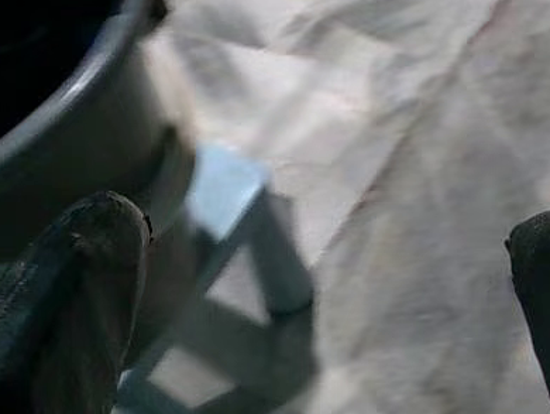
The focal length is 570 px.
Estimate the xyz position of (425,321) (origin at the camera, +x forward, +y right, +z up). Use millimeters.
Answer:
(793, 211, -161)

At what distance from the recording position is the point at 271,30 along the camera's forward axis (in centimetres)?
115.5

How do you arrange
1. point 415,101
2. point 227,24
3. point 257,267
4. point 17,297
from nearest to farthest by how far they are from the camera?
1. point 17,297
2. point 257,267
3. point 415,101
4. point 227,24

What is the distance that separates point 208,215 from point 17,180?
334 millimetres

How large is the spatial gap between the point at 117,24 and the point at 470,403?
25.02 inches

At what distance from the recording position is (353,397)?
754mm

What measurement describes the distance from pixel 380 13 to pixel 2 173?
1.00 m

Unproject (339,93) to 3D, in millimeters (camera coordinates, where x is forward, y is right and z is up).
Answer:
(1035, 116, 203)

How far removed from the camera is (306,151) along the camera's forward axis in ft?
3.19

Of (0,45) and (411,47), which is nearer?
(0,45)

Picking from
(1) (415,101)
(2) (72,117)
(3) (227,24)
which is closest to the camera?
(2) (72,117)

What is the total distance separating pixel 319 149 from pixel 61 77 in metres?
0.67

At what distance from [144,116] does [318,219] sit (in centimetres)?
56.2

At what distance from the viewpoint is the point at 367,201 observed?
906mm

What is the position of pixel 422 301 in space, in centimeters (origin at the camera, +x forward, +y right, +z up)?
(80.9, 21.1, -13.6)

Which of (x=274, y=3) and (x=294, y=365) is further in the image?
(x=274, y=3)

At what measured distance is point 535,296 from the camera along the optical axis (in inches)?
3.56

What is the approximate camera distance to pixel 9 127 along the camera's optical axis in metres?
0.31

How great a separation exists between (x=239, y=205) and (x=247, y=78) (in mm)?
531

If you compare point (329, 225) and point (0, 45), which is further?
point (329, 225)

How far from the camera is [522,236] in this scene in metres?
0.10

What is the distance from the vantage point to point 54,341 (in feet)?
0.21

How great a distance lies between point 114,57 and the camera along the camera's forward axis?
0.32m
